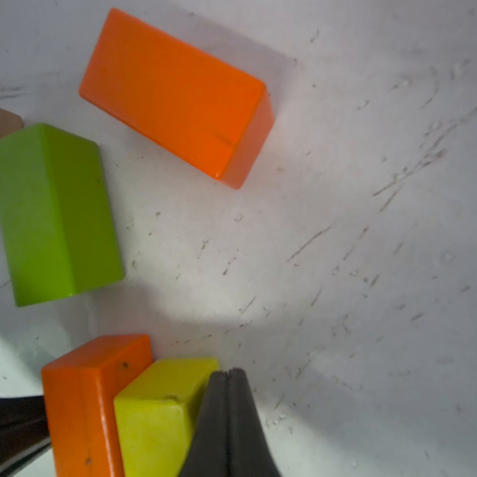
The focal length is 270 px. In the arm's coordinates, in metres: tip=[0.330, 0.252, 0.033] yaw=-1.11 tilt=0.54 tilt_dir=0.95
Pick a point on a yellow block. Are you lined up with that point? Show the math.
Yellow block: pixel (156, 404)
Where the gripper would land: (237, 364)
Offset right in the image ≈ -0.020 m
Offset up in the image ≈ -0.001 m
Image right, in the arm's axes = (cos(yaw), sin(yaw)) = (cos(-1.11), sin(-1.11)) = (0.445, -0.896)
Image up, in the arm's axes = (-sin(yaw), cos(yaw)) = (0.896, 0.445)
Move = offset right × image right + offset up × image up = -0.020 × (0.445, -0.896) + (-0.001) × (0.896, 0.445) = (-0.010, 0.017) m
New position = tip + move = (0.330, 0.252) + (-0.010, 0.017) = (0.320, 0.269) m
Distance to move = √((-0.010)² + 0.017²) = 0.01972 m
Lined up (within 0.02 m)? 0.01972 < 0.02, so yes
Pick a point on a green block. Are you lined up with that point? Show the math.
Green block: pixel (51, 196)
Where the gripper would land: (237, 364)
Offset right in the image ≈ -0.062 m
Offset up in the image ≈ 0.062 m
Image right, in the arm's axes = (cos(yaw), sin(yaw)) = (cos(-1.11), sin(-1.11)) = (0.445, -0.896)
Image up, in the arm's axes = (-sin(yaw), cos(yaw)) = (0.896, 0.445)
Move = offset right × image right + offset up × image up = -0.062 × (0.445, -0.896) + 0.062 × (0.896, 0.445) = (0.028, 0.083) m
New position = tip + move = (0.330, 0.252) + (0.028, 0.083) = (0.358, 0.335) m
Distance to move = √(0.028² + 0.083²) = 0.088 m
Lined up (within 0.02 m)? 0.088 ≥ 0.02, so no
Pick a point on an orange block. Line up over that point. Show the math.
Orange block: pixel (188, 100)
Where the gripper would land: (237, 364)
Offset right in the image ≈ -0.009 m
Offset up in the image ≈ 0.088 m
Image right, in the arm's axes = (cos(yaw), sin(yaw)) = (cos(-1.11), sin(-1.11)) = (0.445, -0.896)
Image up, in the arm's axes = (-sin(yaw), cos(yaw)) = (0.896, 0.445)
Move = offset right × image right + offset up × image up = -0.009 × (0.445, -0.896) + 0.088 × (0.896, 0.445) = (0.075, 0.047) m
New position = tip + move = (0.330, 0.252) + (0.075, 0.047) = (0.405, 0.299) m
Distance to move = √(0.075² + 0.047²) = 0.089 m
Already lined up (within 0.02 m)? 0.089 ≥ 0.02, so no
